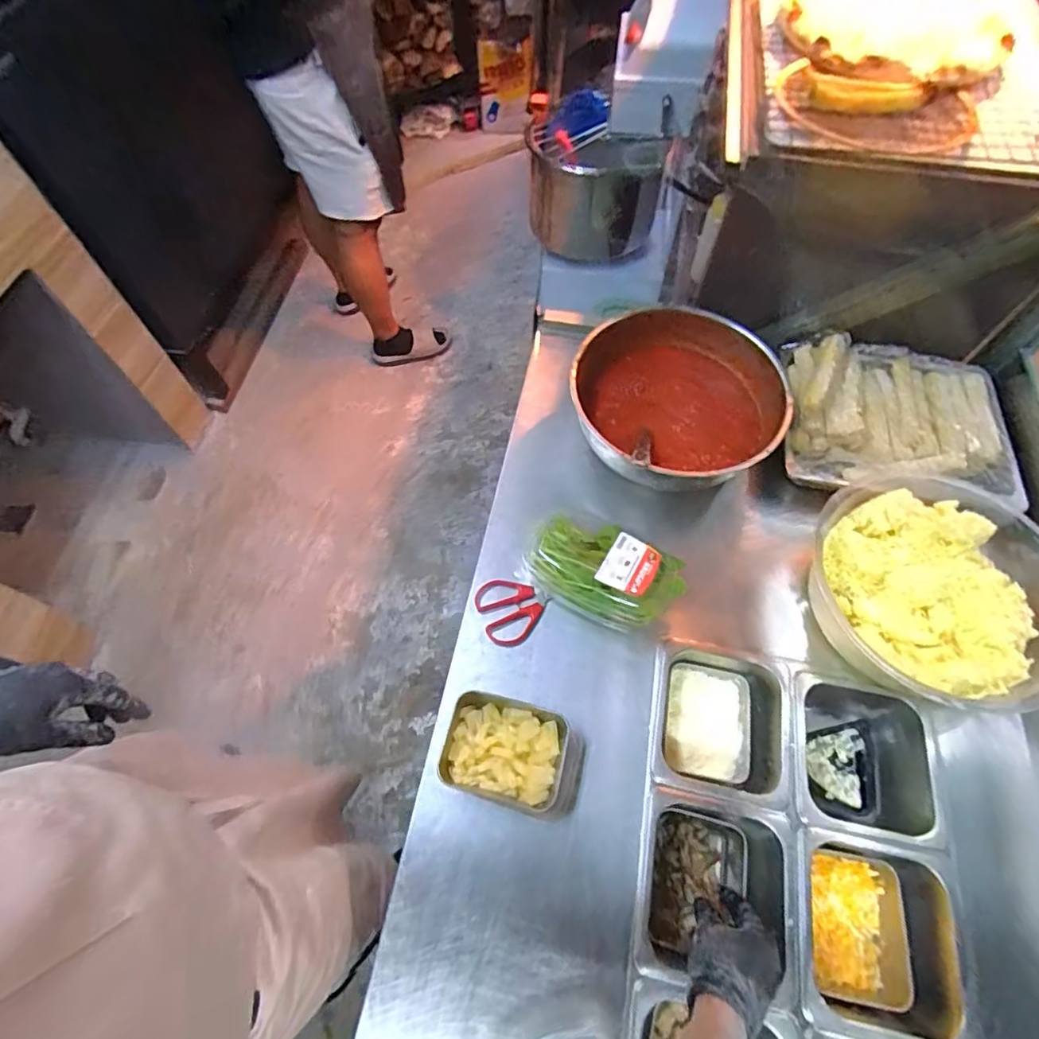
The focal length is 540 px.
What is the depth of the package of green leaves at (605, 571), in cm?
72.2
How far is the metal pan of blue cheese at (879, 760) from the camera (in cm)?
67.6
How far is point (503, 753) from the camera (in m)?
0.611
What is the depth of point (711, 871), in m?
0.571
